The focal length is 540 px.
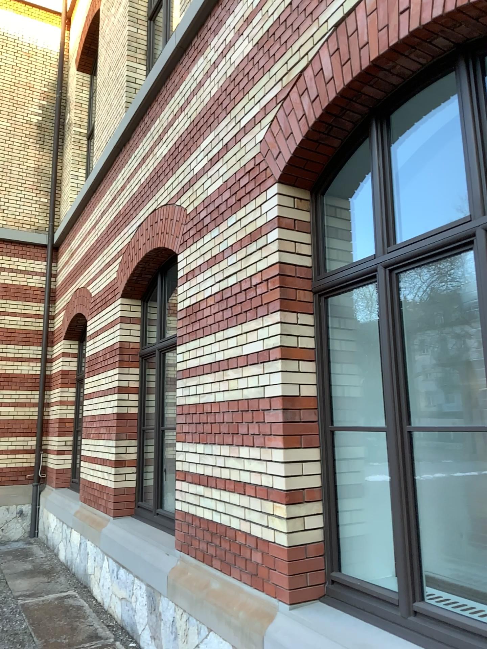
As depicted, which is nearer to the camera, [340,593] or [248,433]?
[340,593]

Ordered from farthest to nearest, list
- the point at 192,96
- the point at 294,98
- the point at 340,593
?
the point at 192,96 > the point at 294,98 > the point at 340,593

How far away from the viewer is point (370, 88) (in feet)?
8.91

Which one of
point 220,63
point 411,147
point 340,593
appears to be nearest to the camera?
point 340,593

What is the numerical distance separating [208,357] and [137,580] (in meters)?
2.15

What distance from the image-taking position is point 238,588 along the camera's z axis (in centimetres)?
315

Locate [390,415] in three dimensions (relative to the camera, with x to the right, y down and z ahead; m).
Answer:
(0.69, 0.46, 2.52)

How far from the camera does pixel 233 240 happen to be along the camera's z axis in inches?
143

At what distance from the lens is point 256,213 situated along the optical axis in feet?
11.1

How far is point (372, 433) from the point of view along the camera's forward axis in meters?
3.23

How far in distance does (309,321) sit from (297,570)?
4.28ft

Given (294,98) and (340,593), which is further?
(294,98)

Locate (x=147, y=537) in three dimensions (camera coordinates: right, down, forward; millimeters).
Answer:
(-834, 1925, 4699)

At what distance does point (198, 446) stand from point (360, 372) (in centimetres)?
132

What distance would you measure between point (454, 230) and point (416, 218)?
52.1 inches

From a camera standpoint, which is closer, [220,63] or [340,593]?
[340,593]

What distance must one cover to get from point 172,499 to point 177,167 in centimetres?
282

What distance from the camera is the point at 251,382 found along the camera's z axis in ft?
10.7

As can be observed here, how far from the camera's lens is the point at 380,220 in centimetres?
322

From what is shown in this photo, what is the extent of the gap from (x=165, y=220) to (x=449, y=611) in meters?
3.78

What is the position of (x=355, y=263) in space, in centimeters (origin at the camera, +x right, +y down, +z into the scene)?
(63, -30, 301)

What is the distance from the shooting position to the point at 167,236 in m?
4.88

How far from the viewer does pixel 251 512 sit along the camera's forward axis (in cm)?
316
